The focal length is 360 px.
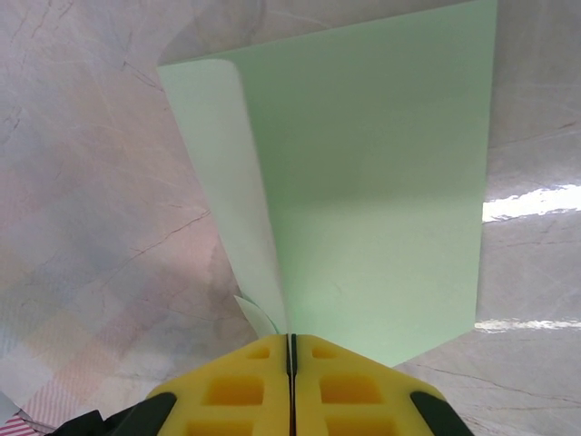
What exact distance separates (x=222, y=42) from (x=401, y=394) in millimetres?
99

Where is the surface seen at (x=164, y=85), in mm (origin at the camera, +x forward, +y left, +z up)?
(119, 41, 45)

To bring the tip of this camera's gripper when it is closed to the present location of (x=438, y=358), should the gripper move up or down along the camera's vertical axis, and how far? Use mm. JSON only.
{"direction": "down", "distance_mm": 19}

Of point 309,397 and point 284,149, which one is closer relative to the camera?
point 309,397

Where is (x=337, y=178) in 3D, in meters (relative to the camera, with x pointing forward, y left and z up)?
(0.102, -0.015, 0.012)

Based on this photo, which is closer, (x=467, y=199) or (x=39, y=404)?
(x=467, y=199)

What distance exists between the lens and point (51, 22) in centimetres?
12.2

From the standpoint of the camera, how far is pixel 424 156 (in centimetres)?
9.2

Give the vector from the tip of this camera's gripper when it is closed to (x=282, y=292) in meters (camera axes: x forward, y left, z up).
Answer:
(0.034, 0.003, 0.009)

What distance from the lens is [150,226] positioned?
164 millimetres

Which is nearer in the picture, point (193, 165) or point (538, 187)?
point (538, 187)

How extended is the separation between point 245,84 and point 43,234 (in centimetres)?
18.2

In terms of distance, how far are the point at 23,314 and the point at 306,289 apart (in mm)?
302

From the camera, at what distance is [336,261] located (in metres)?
0.116

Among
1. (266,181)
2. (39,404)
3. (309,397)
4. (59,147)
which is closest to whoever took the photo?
(309,397)

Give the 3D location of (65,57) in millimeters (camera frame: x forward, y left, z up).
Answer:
(129, 80, 59)

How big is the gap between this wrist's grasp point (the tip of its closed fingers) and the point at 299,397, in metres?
0.031

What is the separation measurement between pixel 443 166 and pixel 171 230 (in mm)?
116

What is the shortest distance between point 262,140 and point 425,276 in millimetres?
66

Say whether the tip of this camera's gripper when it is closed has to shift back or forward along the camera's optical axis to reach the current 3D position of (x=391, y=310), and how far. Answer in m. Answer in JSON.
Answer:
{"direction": "forward", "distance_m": 0.029}

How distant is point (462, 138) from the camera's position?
0.088 meters

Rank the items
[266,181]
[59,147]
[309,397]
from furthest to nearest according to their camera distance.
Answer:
1. [59,147]
2. [266,181]
3. [309,397]

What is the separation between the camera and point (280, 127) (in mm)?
99

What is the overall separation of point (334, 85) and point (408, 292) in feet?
0.230

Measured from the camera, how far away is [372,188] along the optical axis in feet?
0.329

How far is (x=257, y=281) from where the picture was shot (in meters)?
0.143

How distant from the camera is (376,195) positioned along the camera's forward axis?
0.332ft
